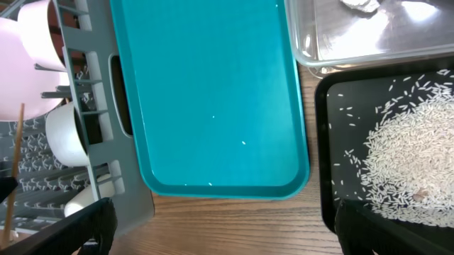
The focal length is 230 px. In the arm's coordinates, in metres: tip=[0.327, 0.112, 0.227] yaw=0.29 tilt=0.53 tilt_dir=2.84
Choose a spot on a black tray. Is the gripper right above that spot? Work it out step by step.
Black tray: pixel (363, 87)
Spot straight below the gripper: (301, 132)
Gap right in the image ≈ 0.066 m
Gap up in the image ≈ 0.056 m
Image right, in the arm's axes = (cos(yaw), sin(yaw)) = (cos(0.29), sin(0.29)) = (0.958, 0.286)
Image up, in the arm's axes = (-sin(yaw), cos(yaw)) = (-0.286, 0.958)
Move = gap right · image right + gap up · image up = 0.066 · (0.958, 0.286) + 0.056 · (-0.286, 0.958) = (0.047, 0.073) m
New position = tip + move = (0.327, 0.112) + (0.047, 0.073) = (0.374, 0.185) m
Length of the move = √(0.047² + 0.073²) = 0.087 m
Lined up (within 0.02 m)? 0.087 ≥ 0.02, so no
